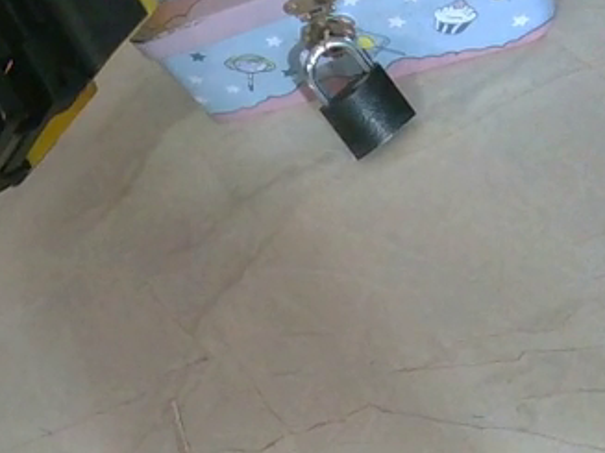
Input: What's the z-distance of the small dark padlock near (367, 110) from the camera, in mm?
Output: ~303 millimetres.
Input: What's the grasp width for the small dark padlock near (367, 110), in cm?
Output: ~3.0 centimetres.
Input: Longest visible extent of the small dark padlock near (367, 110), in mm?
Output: ~49 millimetres.
